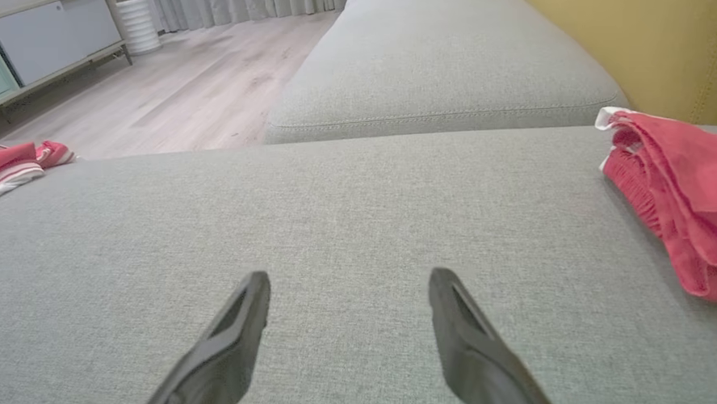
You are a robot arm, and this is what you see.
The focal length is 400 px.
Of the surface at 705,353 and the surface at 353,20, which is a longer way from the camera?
the surface at 353,20
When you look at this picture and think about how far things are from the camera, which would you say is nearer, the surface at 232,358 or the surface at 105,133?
the surface at 232,358
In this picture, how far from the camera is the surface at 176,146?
around 1515 millimeters
